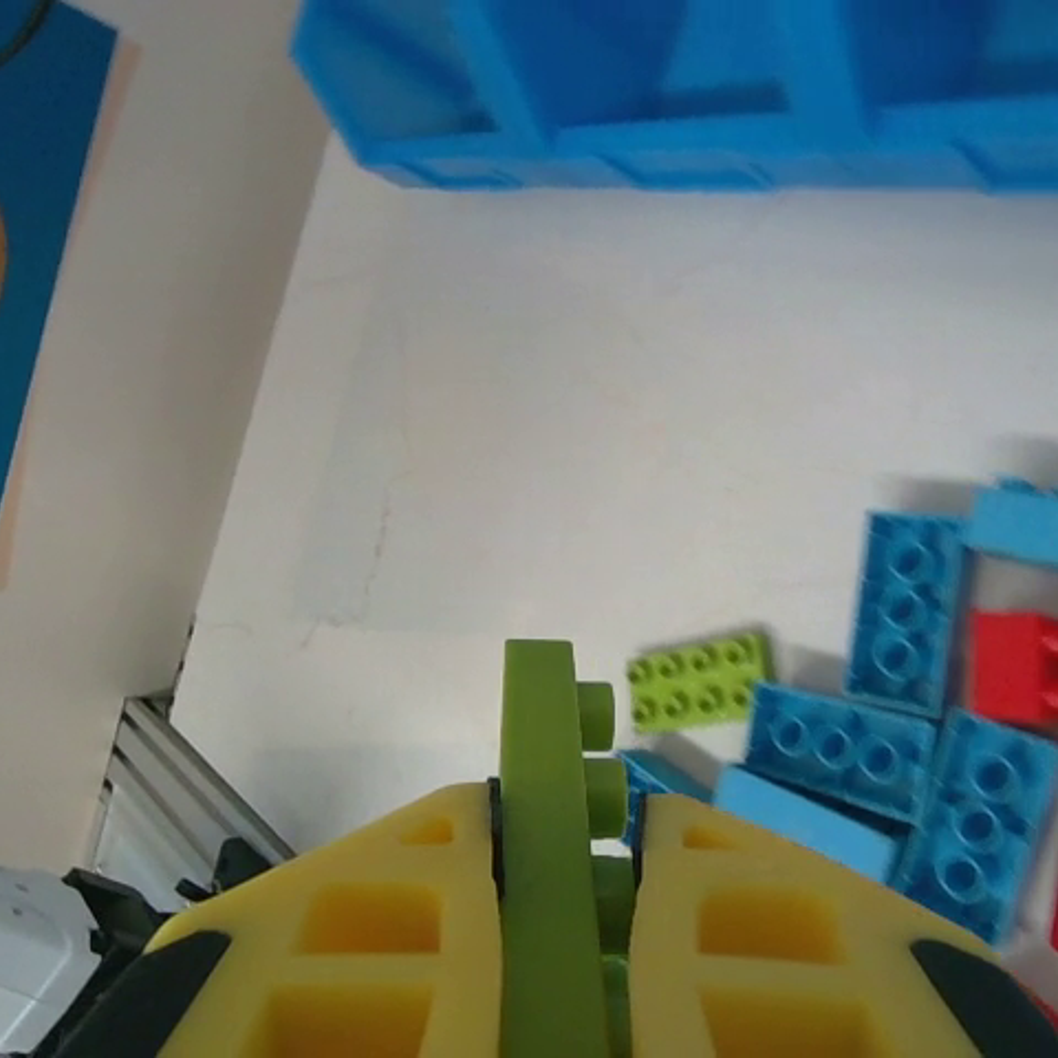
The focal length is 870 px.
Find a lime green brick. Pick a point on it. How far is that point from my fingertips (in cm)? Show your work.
Where the fingertips would meet: at (568, 838), depth ~ 9.4 cm
Lime green brick: at (704, 682), depth ~ 34.6 cm
Ahead = object depth - fingertip depth = 34.6 - 9.4 = 25.2 cm
Right of the fingertips ~ 5.8 cm
Down from the fingertips ~ 2.7 cm
Straight-line distance = sqrt(ahead**2 + right**2 + down**2) = sqrt(25.2**2 + 5.8**2 + 2.7**2) = 26.0 cm
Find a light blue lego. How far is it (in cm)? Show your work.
Location: (856, 754)
Opposite edges: (751, 732), (929, 774)
Apparent size = sqrt((929 - 751)**2 + (774 - 732)**2) = 183 px
True size ~ 6.3 cm
Distance from the camera = focal length * true size / apparent size = 870 * 6.3 / 183 = 30.0 cm
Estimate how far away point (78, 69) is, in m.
0.589
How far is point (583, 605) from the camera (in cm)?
40.6
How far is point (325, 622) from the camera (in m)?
0.544
